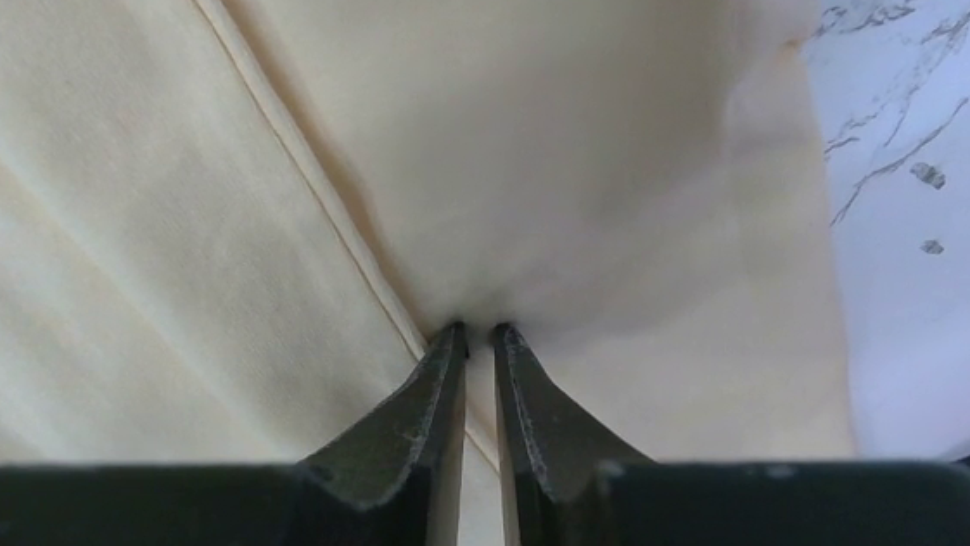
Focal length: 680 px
Q: How far ahead, along the approach direction, is the cloth @ column 507, row 94 from the gripper fingers? I need it in m.
A: 0.021 m
Q: What lateral correction lines the TCP up with the cloth @ column 507, row 94? I need it in m.
A: 0.006 m right
